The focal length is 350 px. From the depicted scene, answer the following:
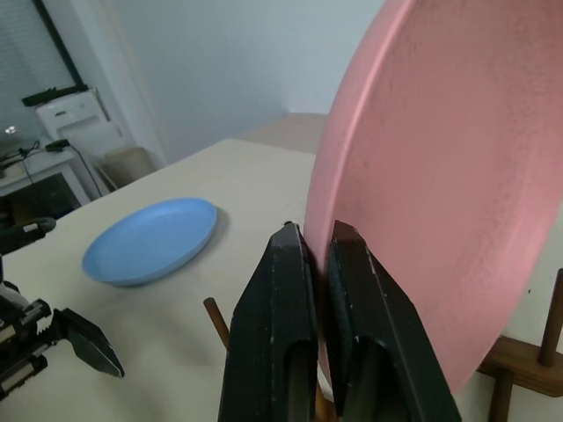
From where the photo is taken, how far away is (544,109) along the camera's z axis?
0.543ft

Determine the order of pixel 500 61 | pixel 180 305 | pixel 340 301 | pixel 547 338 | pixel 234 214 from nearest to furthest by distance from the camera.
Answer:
pixel 340 301 < pixel 500 61 < pixel 547 338 < pixel 180 305 < pixel 234 214

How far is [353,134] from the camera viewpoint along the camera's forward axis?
70mm

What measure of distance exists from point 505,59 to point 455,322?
12.1cm

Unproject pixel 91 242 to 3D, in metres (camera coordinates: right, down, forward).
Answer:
(-0.303, 0.051, 0.563)

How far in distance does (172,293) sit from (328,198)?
363 mm

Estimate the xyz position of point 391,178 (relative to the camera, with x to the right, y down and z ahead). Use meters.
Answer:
(0.038, -0.011, 0.115)

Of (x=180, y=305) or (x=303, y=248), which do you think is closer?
(x=303, y=248)

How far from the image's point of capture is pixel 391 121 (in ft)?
0.35

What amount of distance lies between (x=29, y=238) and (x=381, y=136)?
0.774ft

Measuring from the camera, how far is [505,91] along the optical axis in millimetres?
151

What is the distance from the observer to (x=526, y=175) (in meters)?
0.18

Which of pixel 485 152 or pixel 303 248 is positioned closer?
pixel 303 248

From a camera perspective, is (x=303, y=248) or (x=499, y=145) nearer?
(x=303, y=248)

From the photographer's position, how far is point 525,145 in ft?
0.57

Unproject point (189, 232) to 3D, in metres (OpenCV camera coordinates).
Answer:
(-0.126, 0.031, 0.500)

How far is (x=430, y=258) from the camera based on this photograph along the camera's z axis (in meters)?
0.15

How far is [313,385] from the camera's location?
6.5 cm

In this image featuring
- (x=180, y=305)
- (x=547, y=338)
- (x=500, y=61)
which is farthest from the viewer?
(x=180, y=305)

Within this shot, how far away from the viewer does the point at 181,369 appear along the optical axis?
0.30 meters

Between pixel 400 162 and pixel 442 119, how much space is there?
30 mm

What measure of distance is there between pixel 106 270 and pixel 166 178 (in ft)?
1.10

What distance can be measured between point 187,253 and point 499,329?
1.103 ft
